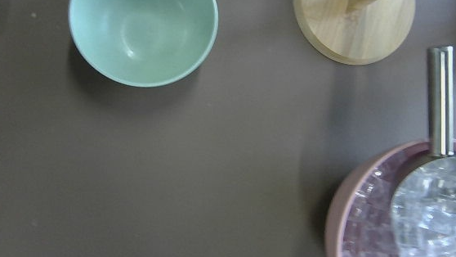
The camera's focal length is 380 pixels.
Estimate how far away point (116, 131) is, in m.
0.391
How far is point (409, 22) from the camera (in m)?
0.445
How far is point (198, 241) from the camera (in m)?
0.398
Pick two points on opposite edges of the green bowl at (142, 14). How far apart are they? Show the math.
Physical size: about 13.7 cm
Edge pixels: (68, 16), (218, 16)
Size in the image = 218 - 68 = 150 px
